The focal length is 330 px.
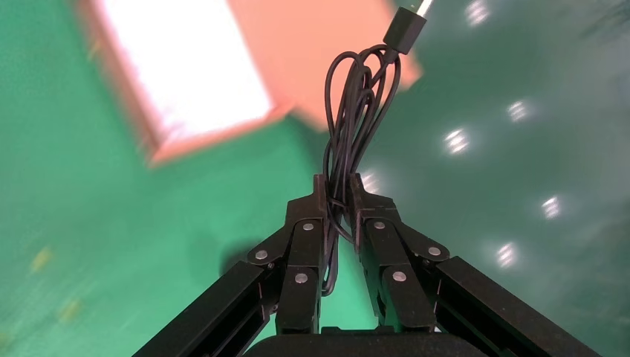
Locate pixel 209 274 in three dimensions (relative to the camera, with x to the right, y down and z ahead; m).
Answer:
(-0.137, 0.118, 0.413)

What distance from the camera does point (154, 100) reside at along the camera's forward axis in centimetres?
37.9

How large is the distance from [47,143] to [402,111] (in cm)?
47.9

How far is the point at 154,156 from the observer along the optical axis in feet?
1.296

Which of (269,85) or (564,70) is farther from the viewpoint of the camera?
(564,70)

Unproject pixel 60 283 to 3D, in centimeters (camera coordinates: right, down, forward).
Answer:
(-27.4, 10.8, 34.2)

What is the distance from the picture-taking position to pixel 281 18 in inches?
16.58

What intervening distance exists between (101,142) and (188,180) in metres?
0.104

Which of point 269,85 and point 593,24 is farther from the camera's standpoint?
point 593,24

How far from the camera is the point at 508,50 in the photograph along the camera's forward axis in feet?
1.912

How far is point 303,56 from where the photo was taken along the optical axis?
1.447 ft

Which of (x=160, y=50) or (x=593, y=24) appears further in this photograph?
(x=593, y=24)

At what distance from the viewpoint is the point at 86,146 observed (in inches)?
14.36

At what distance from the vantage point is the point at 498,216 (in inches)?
22.58

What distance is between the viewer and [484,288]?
0.085 m

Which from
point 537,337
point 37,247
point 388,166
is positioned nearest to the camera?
point 537,337

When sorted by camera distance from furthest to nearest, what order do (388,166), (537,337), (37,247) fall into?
(388,166) > (37,247) > (537,337)

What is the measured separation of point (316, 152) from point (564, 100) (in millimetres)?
497

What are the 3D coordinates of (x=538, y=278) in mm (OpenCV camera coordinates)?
(401, 175, 583)

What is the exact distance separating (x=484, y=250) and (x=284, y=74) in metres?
0.451

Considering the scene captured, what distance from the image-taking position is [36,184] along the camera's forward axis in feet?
1.118

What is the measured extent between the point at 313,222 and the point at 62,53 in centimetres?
40.3

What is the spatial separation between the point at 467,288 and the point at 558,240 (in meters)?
0.649
